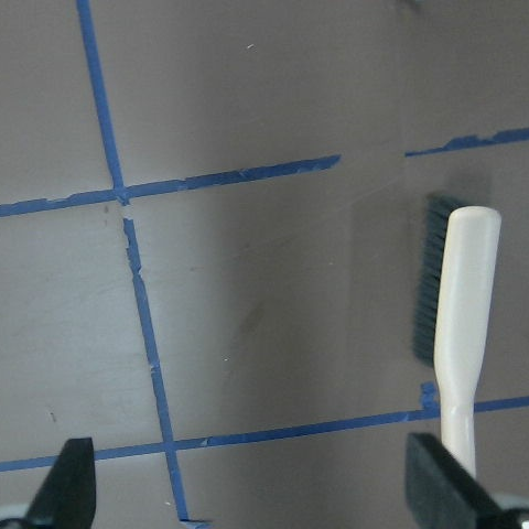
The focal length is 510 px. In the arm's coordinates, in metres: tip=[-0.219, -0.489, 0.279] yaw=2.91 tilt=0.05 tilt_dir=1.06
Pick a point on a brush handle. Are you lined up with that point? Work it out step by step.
Brush handle: pixel (474, 226)
Where the gripper would land: (228, 278)
Offset right in the image ≈ 0.180 m
Offset up in the image ≈ 0.048 m
Image right, in the arm's axes = (cos(yaw), sin(yaw)) = (cos(2.91), sin(2.91)) = (-0.973, 0.230)
Image up, in the arm's axes = (-sin(yaw), cos(yaw)) = (-0.230, -0.973)
Move = offset right × image right + offset up × image up = 0.180 × (-0.973, 0.230) + 0.048 × (-0.230, -0.973) = (-0.186, -0.005) m
Target = tip + move = (-0.219, -0.489) + (-0.186, -0.005) = (-0.405, -0.494) m
Length of the move = √((-0.186)² + (-0.005)²) = 0.186 m
Lined up (within 0.02 m)? 0.186 ≥ 0.02, so no
